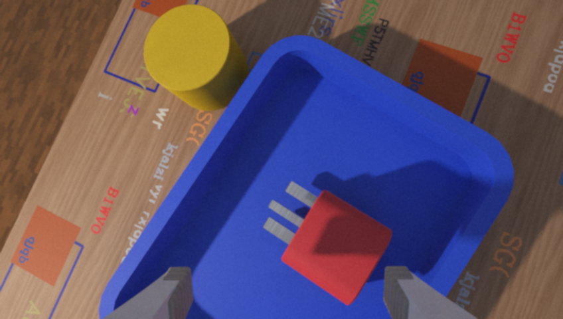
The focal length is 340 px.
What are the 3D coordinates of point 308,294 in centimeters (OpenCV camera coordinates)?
(1.4, 7.2, 18.1)

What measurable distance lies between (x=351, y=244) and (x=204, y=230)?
0.297ft

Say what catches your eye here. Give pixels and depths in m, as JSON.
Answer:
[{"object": "plug", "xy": [330, 242], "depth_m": 0.143}, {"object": "tray", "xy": [319, 147], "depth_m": 0.191}, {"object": "cylinder", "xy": [196, 57], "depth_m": 0.173}]

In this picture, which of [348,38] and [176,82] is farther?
[348,38]

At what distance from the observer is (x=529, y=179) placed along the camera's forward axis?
0.18 m

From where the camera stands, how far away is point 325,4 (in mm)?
206

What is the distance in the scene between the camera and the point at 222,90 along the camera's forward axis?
0.19 metres

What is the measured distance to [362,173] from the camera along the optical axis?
0.609 feet

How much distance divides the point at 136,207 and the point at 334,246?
127 millimetres

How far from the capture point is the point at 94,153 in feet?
0.71

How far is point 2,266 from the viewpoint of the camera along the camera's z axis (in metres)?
0.21

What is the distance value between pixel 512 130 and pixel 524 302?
0.285 feet

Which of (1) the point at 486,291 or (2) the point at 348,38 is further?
(2) the point at 348,38

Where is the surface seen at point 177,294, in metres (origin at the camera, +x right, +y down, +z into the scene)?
(-0.031, 0.040, 0.102)

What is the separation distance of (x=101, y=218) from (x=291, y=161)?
4.83 inches

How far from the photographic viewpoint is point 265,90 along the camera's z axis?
0.613 ft

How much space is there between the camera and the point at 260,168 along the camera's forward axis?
7.67 inches

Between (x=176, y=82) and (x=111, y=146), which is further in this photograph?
(x=111, y=146)
